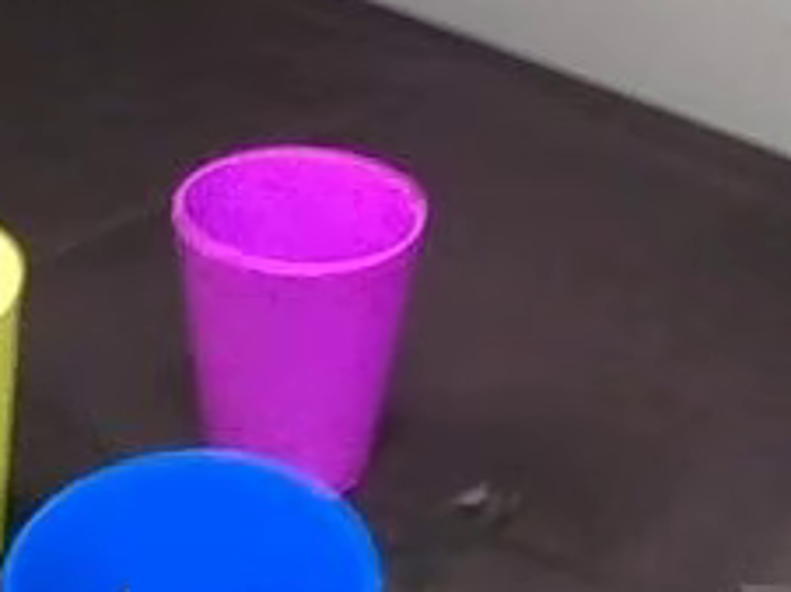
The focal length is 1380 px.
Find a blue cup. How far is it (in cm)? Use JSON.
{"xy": [264, 565], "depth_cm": 26.8}
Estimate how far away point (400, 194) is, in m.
0.362
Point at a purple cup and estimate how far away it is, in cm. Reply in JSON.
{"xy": [295, 236], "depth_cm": 38.7}
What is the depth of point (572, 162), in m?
0.565
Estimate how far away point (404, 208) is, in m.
0.361
